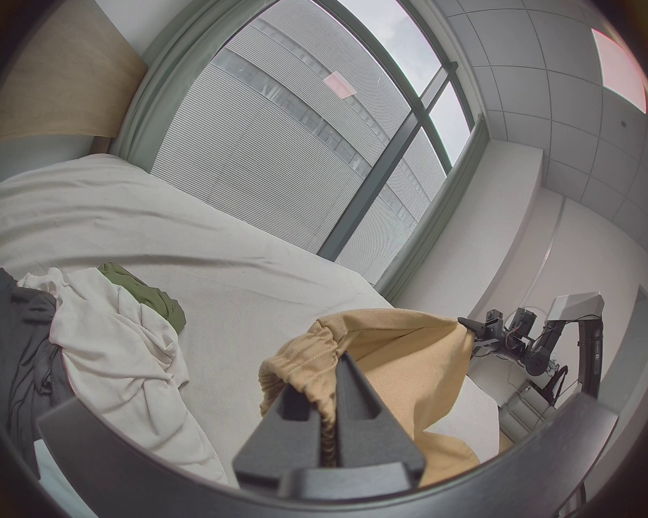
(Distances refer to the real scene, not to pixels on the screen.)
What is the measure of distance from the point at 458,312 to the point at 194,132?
8.479 ft

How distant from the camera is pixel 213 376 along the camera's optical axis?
0.672 feet

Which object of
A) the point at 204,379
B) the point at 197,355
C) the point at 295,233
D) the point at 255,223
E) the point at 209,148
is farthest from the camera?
the point at 295,233

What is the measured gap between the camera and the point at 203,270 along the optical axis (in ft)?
1.273

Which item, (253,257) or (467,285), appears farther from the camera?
(467,285)

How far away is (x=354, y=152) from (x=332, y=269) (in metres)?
0.918

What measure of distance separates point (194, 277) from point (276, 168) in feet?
3.149

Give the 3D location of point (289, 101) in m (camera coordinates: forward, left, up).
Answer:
(0.900, 0.218, 0.987)

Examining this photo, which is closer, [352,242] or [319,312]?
[319,312]

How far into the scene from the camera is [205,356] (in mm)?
224

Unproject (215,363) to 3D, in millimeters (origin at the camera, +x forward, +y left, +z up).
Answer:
(225, 163, -157)

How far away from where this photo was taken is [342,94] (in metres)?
1.005

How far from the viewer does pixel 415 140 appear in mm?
1397

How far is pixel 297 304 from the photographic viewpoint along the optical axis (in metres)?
0.528

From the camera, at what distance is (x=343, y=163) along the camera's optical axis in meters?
1.283

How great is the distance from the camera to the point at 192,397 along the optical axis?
160 millimetres

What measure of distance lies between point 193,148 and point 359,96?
3.929ft

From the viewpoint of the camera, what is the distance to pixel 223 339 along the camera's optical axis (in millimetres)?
273

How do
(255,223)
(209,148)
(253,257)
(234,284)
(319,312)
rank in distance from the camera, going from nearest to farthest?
(234,284), (319,312), (253,257), (209,148), (255,223)

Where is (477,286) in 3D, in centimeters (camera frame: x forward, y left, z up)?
(151.2, -156.9, -28.7)

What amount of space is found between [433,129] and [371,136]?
83.2 centimetres

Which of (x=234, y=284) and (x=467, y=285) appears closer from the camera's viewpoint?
(x=234, y=284)

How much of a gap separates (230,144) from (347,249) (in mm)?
1172
